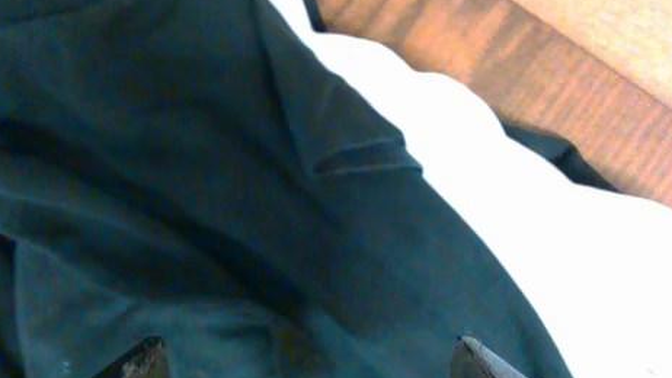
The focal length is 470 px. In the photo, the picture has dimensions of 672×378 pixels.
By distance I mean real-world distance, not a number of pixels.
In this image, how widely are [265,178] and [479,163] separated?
78 mm

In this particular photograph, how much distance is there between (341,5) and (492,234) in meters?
0.12

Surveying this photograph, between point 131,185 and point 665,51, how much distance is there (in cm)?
21.2

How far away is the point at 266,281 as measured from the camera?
0.535ft

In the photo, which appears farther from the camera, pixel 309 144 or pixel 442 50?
pixel 442 50

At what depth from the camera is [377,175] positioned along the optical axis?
6.65 inches

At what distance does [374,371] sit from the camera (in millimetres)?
159

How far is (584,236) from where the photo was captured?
17.6cm

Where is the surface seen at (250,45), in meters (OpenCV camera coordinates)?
(-0.032, -0.054, 0.178)

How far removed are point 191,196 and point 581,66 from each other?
6.87 inches

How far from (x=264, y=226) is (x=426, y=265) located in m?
0.06

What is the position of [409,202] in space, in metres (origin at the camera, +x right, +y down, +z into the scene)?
(0.025, 0.005, 0.166)

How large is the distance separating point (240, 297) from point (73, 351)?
5.9 centimetres

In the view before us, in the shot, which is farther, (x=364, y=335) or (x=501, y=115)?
(x=501, y=115)

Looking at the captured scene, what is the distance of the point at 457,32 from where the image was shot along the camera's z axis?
21.4cm

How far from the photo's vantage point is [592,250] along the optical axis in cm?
17.6

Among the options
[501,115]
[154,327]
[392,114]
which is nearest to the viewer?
[154,327]

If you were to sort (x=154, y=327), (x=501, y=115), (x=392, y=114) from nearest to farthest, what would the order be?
(x=154, y=327) → (x=392, y=114) → (x=501, y=115)

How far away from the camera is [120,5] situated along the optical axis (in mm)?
175

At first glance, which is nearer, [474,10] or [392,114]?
[392,114]

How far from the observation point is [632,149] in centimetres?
20.7

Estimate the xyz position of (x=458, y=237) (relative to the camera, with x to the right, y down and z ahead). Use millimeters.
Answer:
(41, 17, 163)

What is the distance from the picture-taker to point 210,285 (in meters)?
0.16
